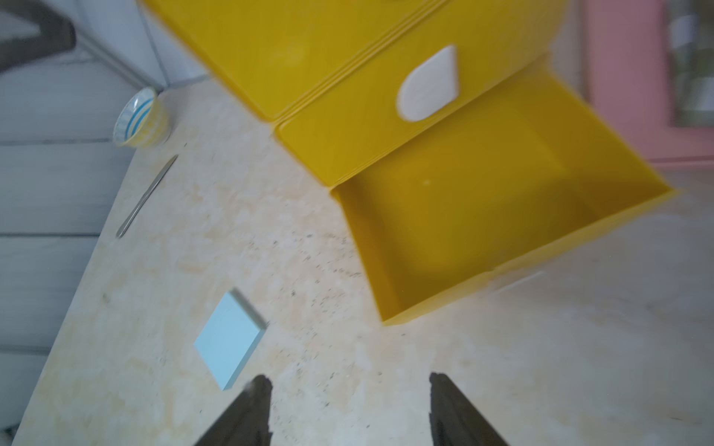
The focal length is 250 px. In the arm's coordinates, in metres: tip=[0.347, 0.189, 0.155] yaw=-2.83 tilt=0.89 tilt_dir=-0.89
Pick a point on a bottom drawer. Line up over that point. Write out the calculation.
Bottom drawer: pixel (519, 178)
Where the gripper would land: (420, 351)
Gap right in the picture ≈ 0.098 m
Gap up in the picture ≈ 0.135 m
Picture right, in the arm's axes = (cos(yaw), sin(yaw)) = (cos(-2.83), sin(-2.83)) = (-0.952, -0.307)
Picture up, in the arm's axes = (-sin(yaw), cos(yaw)) = (0.307, -0.952)
Move = gap right × picture right + gap up × picture up = 0.098 × (-0.952, -0.307) + 0.135 × (0.307, -0.952) = (-0.052, -0.159) m
New position = tip + move = (0.347, 0.189) + (-0.052, -0.159) = (0.295, 0.030) m
Distance to move = √((-0.052)² + (-0.159)²) = 0.167 m
Lined up before the move (within 0.02 m)? 0.167 ≥ 0.02, so no
